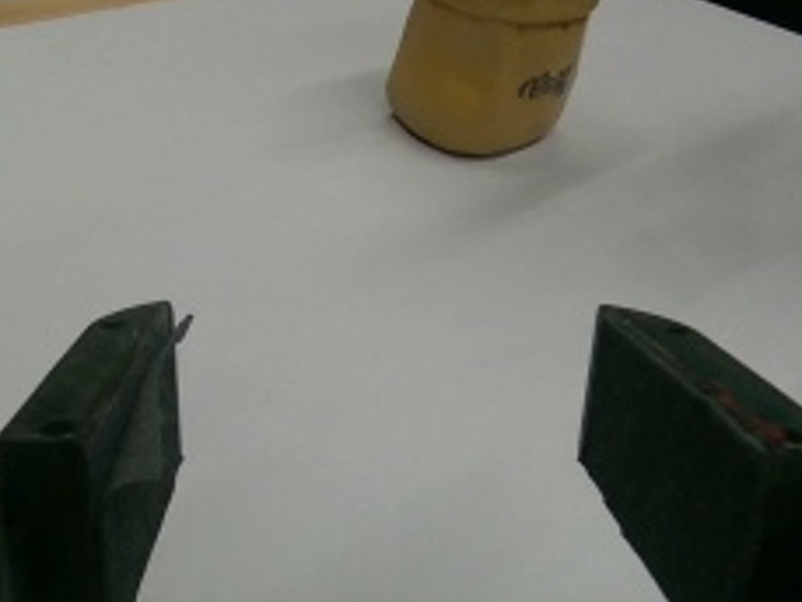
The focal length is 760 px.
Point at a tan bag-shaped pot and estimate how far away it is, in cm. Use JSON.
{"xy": [492, 36], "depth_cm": 30.4}
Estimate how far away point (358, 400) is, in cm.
22.2
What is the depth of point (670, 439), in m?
0.08
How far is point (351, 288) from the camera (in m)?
0.26
